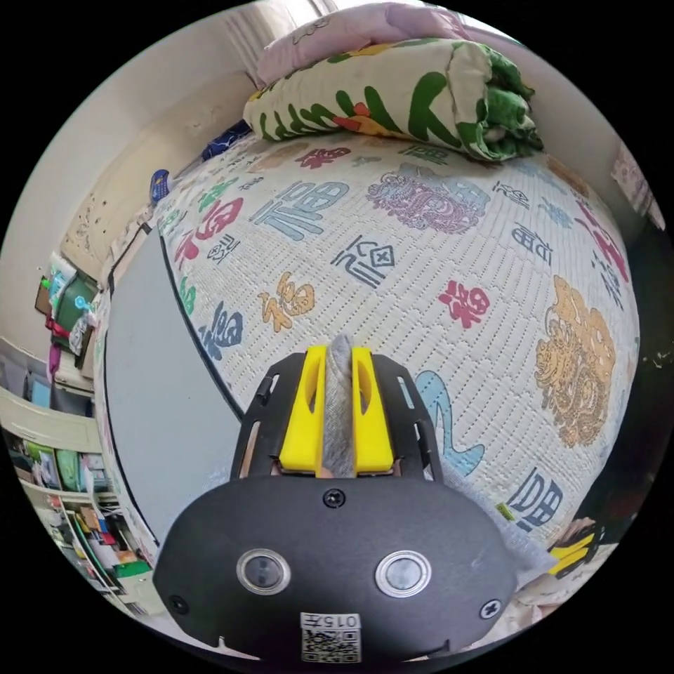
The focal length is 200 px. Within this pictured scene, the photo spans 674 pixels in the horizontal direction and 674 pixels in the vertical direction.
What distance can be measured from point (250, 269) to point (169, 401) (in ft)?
0.97

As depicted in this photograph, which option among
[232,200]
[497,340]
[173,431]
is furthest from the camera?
[232,200]

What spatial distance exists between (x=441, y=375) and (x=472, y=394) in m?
0.04

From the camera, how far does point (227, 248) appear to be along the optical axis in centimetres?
37.0

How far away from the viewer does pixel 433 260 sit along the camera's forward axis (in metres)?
0.25

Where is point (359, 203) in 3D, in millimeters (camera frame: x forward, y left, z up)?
(318, -36, 266)

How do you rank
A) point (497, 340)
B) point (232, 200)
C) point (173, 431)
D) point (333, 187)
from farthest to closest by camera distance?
point (232, 200), point (333, 187), point (173, 431), point (497, 340)

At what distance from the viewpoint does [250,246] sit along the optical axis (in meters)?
0.35

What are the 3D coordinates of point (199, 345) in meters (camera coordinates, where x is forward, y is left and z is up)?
(0.299, 0.253, -0.003)

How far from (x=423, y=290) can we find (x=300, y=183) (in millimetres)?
426

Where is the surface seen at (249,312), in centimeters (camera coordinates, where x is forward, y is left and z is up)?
(29.4, 14.6, 5.0)

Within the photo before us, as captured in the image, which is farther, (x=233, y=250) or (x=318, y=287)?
(x=233, y=250)

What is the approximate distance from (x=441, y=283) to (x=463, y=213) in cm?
17.9

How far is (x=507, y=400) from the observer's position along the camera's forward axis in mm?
177

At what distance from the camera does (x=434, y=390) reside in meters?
0.20

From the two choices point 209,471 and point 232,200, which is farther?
point 232,200

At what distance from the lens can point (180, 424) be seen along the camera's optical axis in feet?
0.85

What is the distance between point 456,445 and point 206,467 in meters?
0.35

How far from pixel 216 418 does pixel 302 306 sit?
20.9 cm

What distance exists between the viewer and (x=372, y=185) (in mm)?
332

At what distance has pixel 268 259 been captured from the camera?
1.055ft

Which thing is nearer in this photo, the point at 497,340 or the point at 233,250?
the point at 497,340

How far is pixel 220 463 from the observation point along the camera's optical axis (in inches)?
8.77
